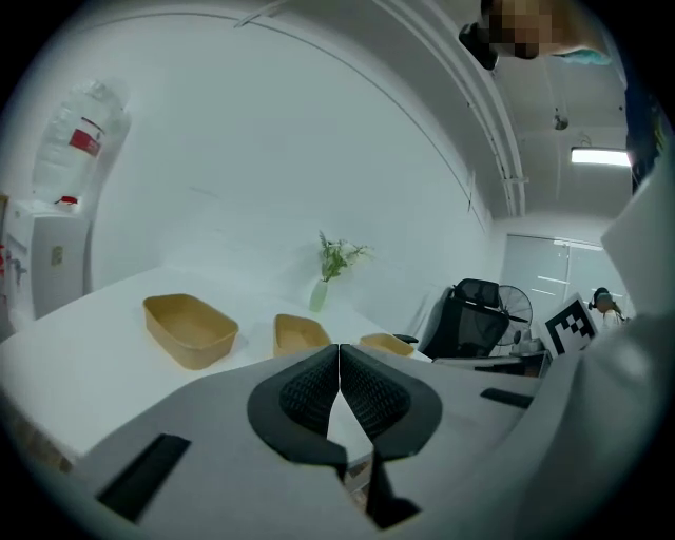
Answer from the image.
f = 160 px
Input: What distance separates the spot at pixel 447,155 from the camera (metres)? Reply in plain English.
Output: 1.19 meters, roughly.
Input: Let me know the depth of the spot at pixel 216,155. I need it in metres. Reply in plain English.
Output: 0.45 meters, roughly.
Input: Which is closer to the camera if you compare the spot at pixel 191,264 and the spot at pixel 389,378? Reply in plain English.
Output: The closer one is the spot at pixel 389,378.
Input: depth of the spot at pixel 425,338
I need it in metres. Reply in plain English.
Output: Somewhere near 1.40 meters.
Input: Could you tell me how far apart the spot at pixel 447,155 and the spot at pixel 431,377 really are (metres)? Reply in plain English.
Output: Roughly 1.93 meters.
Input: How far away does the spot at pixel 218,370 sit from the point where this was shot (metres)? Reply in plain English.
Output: 0.18 meters from the camera.
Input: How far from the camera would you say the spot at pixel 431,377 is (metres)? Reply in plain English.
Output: The camera is 0.06 meters from the spot at pixel 431,377.
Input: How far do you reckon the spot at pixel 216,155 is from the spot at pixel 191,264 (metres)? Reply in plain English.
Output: Looks like 0.43 meters.
